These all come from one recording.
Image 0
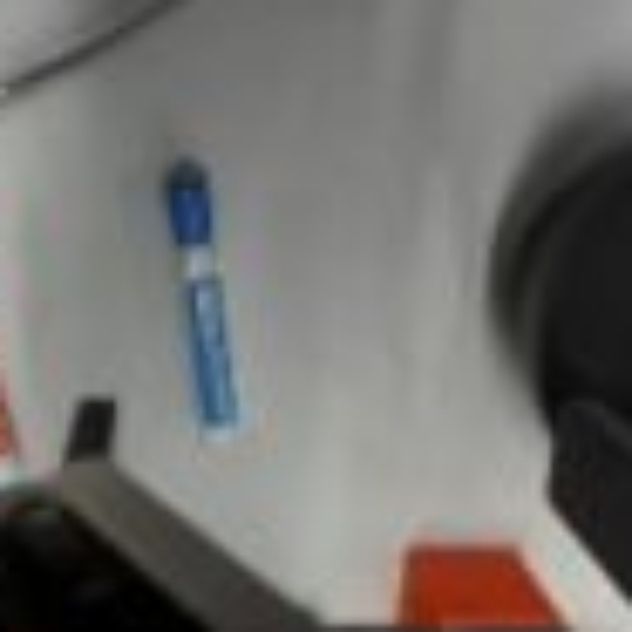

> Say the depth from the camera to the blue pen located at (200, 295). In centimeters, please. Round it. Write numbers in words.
thirty-five centimetres
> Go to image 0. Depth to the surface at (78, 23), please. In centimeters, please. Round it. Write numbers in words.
thirty-one centimetres
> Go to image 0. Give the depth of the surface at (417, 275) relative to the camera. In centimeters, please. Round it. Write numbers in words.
thirty-eight centimetres
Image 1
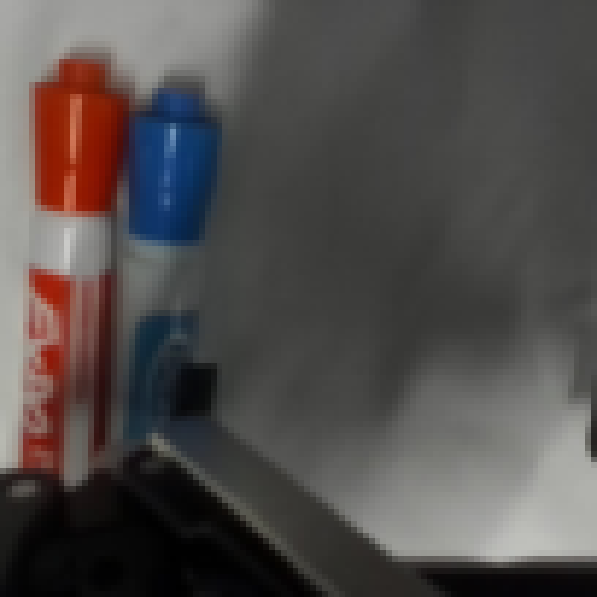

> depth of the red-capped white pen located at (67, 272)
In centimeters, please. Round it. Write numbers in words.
fourteen centimetres
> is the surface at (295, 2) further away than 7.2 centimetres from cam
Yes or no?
yes
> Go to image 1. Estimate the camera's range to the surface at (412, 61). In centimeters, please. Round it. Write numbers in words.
fifteen centimetres
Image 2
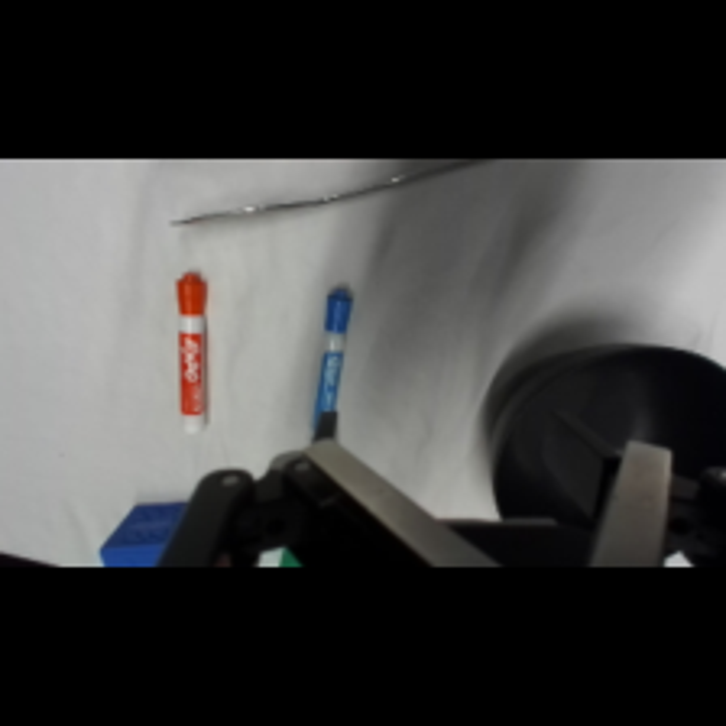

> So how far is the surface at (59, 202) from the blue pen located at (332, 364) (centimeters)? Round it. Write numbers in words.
twenty-two centimetres
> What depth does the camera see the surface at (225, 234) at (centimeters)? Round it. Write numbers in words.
twenty-eight centimetres
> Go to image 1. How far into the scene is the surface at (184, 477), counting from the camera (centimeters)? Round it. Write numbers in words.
ten centimetres
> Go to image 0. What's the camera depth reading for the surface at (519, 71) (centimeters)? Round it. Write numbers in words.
thirty-six centimetres
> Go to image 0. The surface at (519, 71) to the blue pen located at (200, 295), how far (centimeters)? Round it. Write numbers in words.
sixteen centimetres
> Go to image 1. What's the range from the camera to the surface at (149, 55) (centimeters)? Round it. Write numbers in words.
fourteen centimetres
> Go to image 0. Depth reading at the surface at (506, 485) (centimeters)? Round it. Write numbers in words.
forty-three centimetres
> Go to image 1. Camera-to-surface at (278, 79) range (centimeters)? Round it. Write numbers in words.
fourteen centimetres
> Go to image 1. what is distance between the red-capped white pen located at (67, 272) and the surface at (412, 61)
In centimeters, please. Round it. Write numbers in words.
eight centimetres
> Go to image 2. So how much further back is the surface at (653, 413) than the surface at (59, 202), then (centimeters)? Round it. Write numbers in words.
five centimetres
